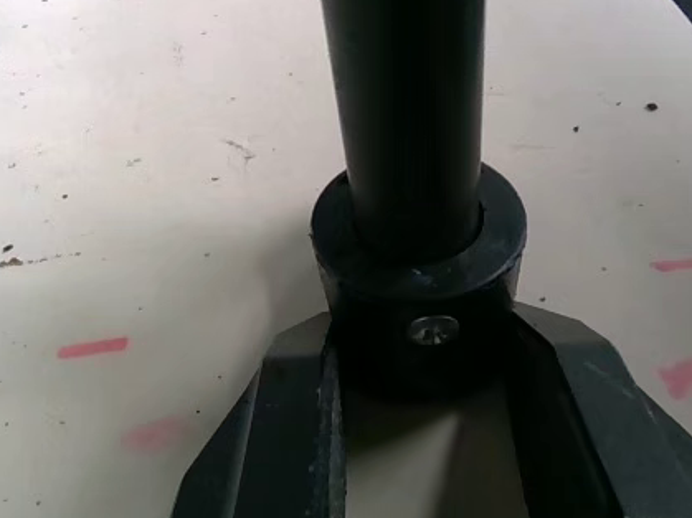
Input: Need depth of the spot at pixel column 568, row 456 from the camera. Reply in plain English.
Output: The camera sees the spot at pixel column 568, row 456 at a depth of 6.7 cm.
Input: please estimate depth for the spot at pixel column 184, row 155
Reply in plain English.
Output: The spot at pixel column 184, row 155 lies at roughly 13.6 cm from the camera.
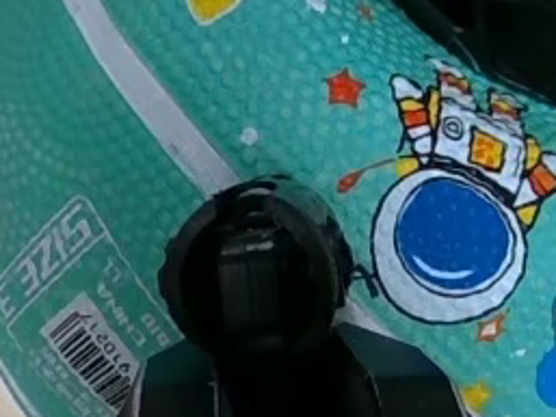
Input: Need depth of the spot at pixel column 466, row 20 from the camera. Reply in plain English.
Output: The camera sees the spot at pixel column 466, row 20 at a depth of 10.2 cm.
Input: please estimate depth for the spot at pixel column 340, row 320
Reply in plain English.
Output: The spot at pixel column 340, row 320 lies at roughly 9.8 cm from the camera.
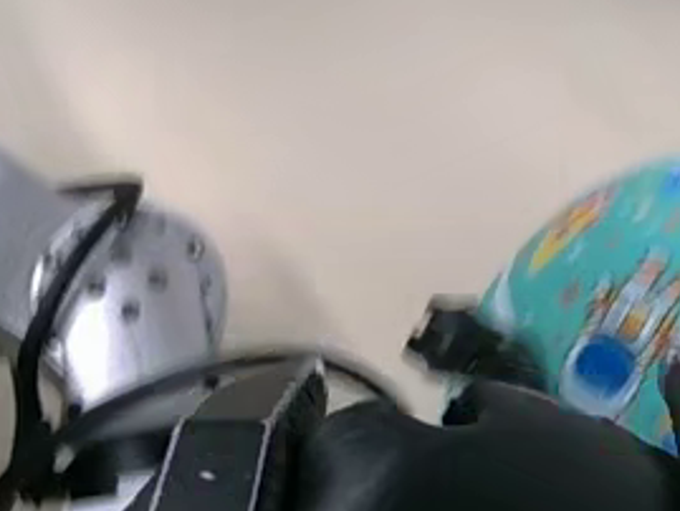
Input: Need depth of the spot at pixel column 286, row 502 from the camera. Reply in plain English.
Output: The camera sees the spot at pixel column 286, row 502 at a depth of 7.8 cm.
Input: please estimate depth for the spot at pixel column 26, row 342
Reply in plain English.
Output: The spot at pixel column 26, row 342 lies at roughly 28.7 cm from the camera.
